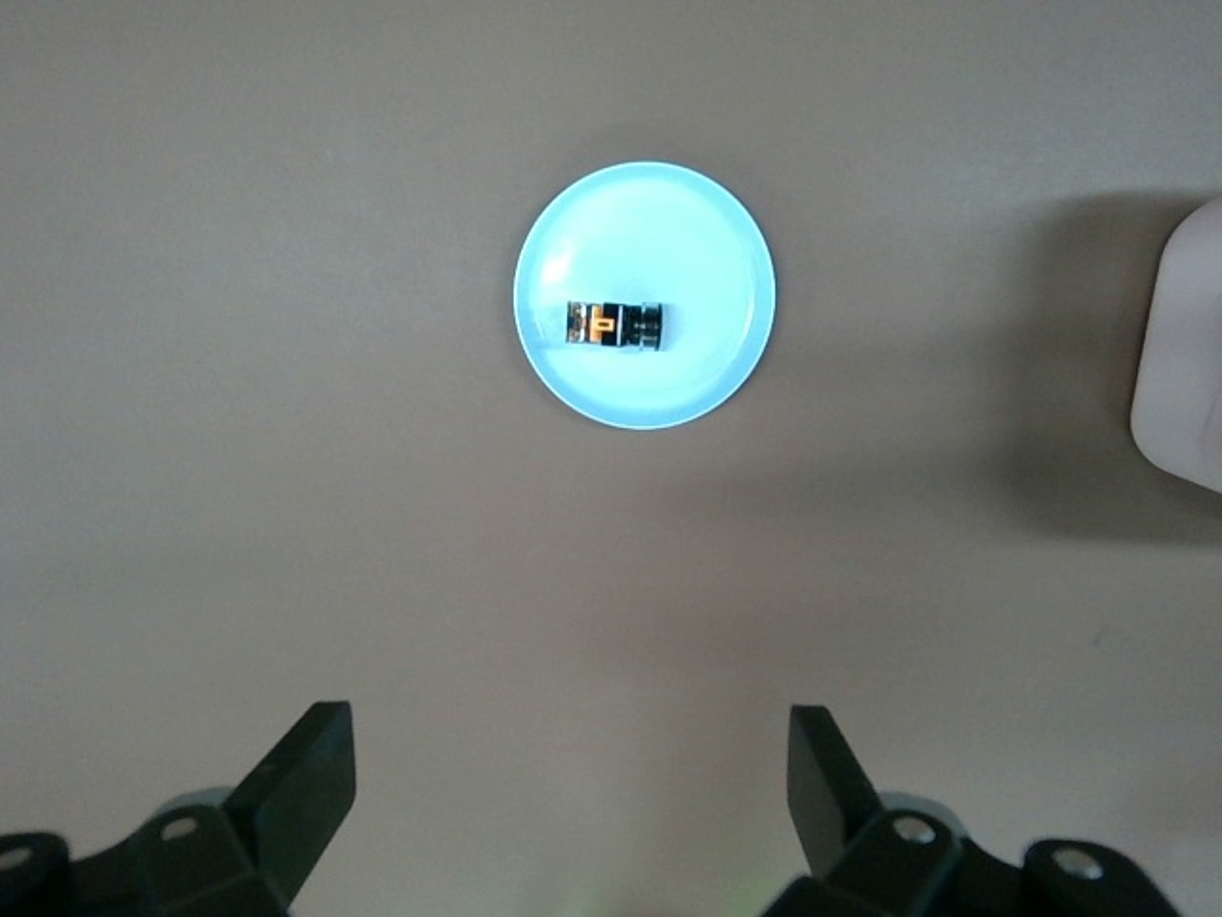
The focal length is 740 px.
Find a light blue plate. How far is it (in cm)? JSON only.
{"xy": [638, 234], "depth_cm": 52.8}
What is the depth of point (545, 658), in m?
0.60
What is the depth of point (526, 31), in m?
0.51
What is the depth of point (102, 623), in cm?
60.8
